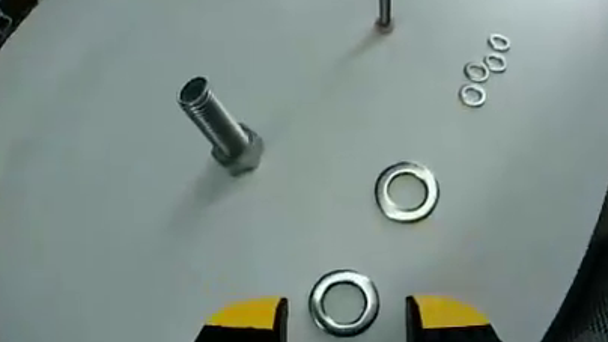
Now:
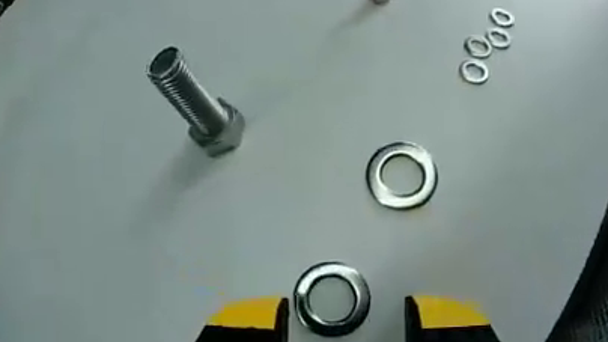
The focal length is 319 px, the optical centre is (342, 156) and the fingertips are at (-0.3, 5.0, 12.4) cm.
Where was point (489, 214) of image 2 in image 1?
[487, 226]
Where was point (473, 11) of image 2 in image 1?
[472, 36]
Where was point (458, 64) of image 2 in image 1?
[457, 88]
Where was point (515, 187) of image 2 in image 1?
[511, 202]
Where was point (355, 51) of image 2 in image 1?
[361, 79]
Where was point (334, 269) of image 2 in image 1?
[346, 276]
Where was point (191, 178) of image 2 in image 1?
[214, 195]
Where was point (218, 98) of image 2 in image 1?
[240, 123]
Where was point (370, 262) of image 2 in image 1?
[379, 270]
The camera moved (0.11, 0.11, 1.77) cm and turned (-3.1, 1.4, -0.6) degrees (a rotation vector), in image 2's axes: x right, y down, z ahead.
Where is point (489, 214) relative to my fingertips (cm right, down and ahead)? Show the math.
Same point in image 1: (487, 226)
Lens distortion: large, but it mostly cancels out here
Corrected for the turn = (487, 226) rotated by (3.1, -1.4, 0.6) degrees = (476, 209)
Parallax in x = 476 − 489 = -13 px
Pixels from centre = 476 − 342 = 134 px
Depth = (focal length × move right − pixels from centre × move ahead) / parallax = (319 × 0.11 − 134 × 1.77) / (-13) = (35.09 − 237.18) / (-13) = -202.09 / (-13) = 15.5 cm
Right of the camera ≈ 7.8 cm
Down from the camera ≈ 3.1 cm
From the fingertips = (right, down, depth) − fingertips = (7.8, 3.1, 15.5) − (-0.3, 5.0, 12.4) = (8.1, -1.9, 3.1) cm
Between the fingers? no
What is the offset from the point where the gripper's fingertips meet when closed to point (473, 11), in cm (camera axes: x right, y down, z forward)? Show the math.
Same point in image 1: (472, 36)
Lens distortion: too large to triangulate
Depth by eye ≈ 20.9 cm
Right of the camera ≈ 9.9 cm
Down from the camera ≈ -11.0 cm
From the fingertips = (right, down, depth) − fingertips = (9.9, -11.0, 20.9) − (-0.3, 5.0, 12.4) = (10.2, -16.0, 8.5) cm
Between the fingers? no
